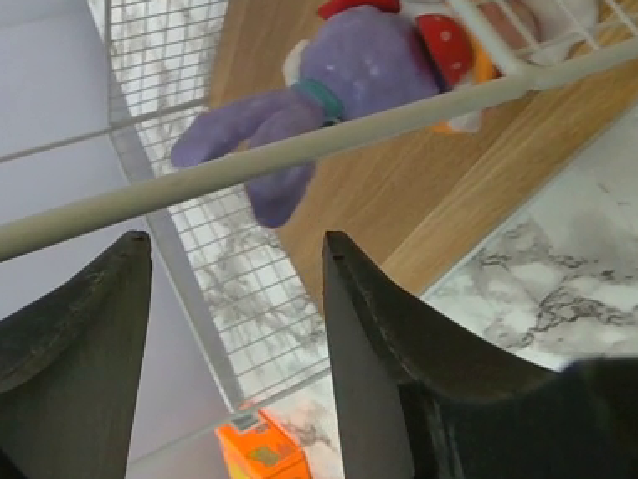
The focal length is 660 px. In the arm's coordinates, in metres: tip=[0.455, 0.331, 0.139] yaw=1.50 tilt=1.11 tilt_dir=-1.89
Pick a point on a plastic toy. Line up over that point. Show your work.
Plastic toy: pixel (389, 47)
Spot straight below the gripper: (570, 106)
Error right in the image ≈ -0.009 m
Error up in the image ≈ 0.030 m
Image right, in the arm's axes = (cos(yaw), sin(yaw)) = (cos(1.50), sin(1.50)) = (0.071, 0.997)
Image up, in the arm's axes = (-sin(yaw), cos(yaw)) = (-0.997, 0.071)
Move = error right × image right + error up × image up = -0.009 × (0.071, 0.997) + 0.030 × (-0.997, 0.071) = (-0.031, -0.007) m
Target = tip + move = (0.455, 0.331) + (-0.031, -0.007) = (0.424, 0.324) m
Distance to move = √((-0.031)² + (-0.007)²) = 0.032 m
Lined up already (within 0.02 m)? 0.032 ≥ 0.02, so no
